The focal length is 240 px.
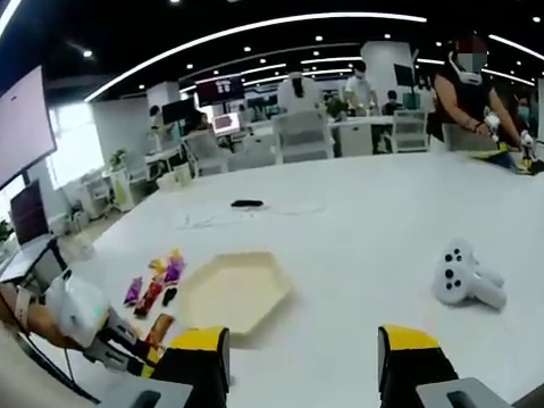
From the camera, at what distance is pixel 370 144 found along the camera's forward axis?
271.8 centimetres

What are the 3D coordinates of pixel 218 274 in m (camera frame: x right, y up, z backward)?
(-0.113, -0.144, -0.475)

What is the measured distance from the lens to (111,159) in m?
3.660

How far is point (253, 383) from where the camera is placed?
0.810 ft

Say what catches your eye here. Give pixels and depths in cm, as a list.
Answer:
- white controller (465,276): 26.3 cm

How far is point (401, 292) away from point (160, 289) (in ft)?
1.552

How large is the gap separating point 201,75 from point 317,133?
492.7 cm

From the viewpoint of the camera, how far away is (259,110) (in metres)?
4.956

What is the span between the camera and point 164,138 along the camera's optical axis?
13.787ft

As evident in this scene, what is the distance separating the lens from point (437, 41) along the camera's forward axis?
12.276 ft

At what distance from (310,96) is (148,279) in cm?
229.5

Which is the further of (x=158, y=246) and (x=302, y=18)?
(x=302, y=18)

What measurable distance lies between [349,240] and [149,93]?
6.811 metres

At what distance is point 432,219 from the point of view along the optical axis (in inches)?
19.65

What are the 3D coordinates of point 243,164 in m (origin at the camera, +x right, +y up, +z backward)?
(-0.305, 0.421, -2.522)

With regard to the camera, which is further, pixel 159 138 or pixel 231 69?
pixel 231 69

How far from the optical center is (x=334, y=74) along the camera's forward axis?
16.337 ft

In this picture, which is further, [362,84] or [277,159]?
[362,84]
